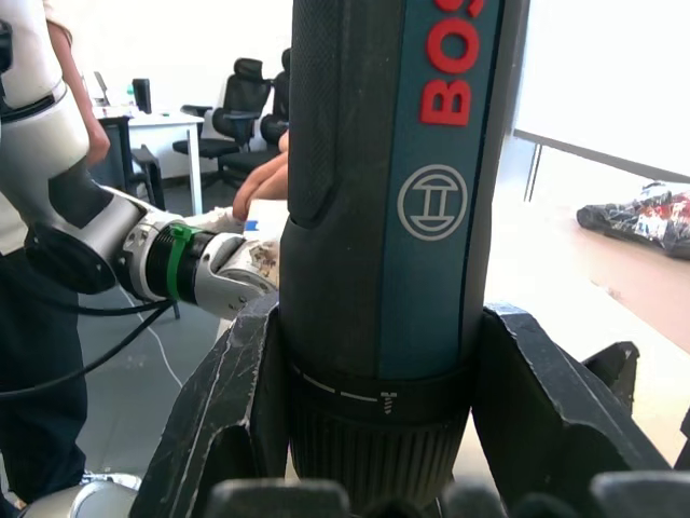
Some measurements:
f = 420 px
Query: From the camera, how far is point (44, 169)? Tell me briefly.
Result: Close to 9.8 inches.
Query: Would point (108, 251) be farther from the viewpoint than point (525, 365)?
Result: yes
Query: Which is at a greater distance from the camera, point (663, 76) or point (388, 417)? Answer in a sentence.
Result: That's point (663, 76).
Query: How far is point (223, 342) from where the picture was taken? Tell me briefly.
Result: Roughly 2.9 inches.
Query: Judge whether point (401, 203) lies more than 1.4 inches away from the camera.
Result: yes
